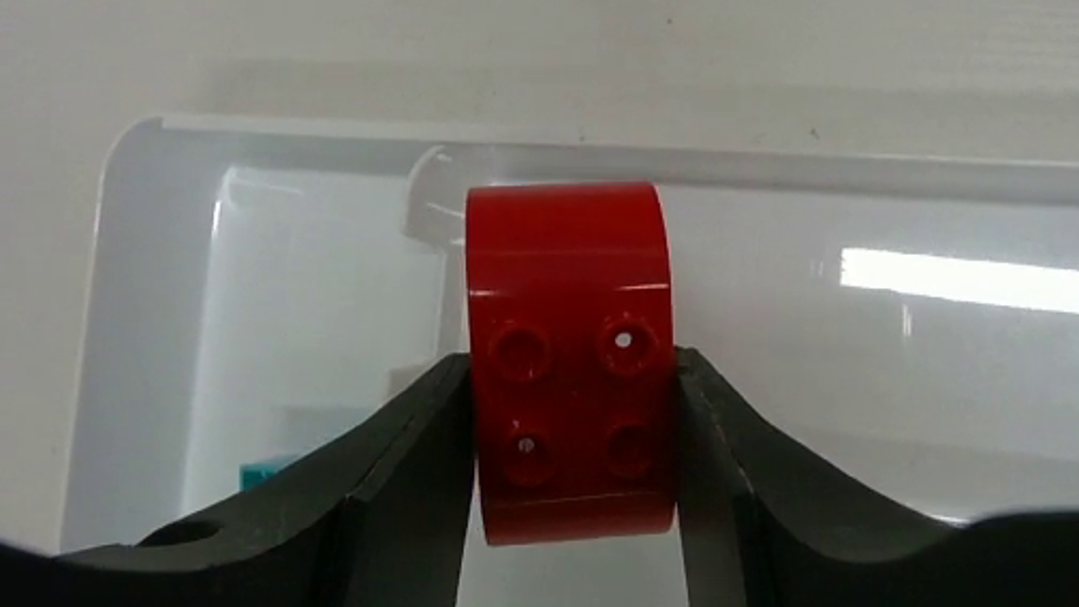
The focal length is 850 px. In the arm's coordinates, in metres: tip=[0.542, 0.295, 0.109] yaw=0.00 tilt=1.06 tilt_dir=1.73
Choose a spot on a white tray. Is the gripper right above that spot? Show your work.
White tray: pixel (1075, 349)
Going straight down, the gripper lands at: (572, 369)
Error right in the image ≈ 0.097 m
Error up in the image ≈ 0.005 m
Image right, in the arm's axes = (cos(yaw), sin(yaw)) = (cos(0.00), sin(0.00)) = (1.000, 0.000)
Image up, in the arm's axes = (-sin(yaw), cos(yaw)) = (0.000, 1.000)
Move = error right · image right + error up · image up = 0.097 · (1.000, 0.000) + 0.005 · (0.000, 1.000) = (0.097, 0.005) m
Target = tip + move = (0.542, 0.295) + (0.097, 0.005) = (0.639, 0.300) m
Distance to move = √(0.097² + 0.005²) = 0.097 m
Lined up (within 0.02 m)? 0.097 ≥ 0.02, so no
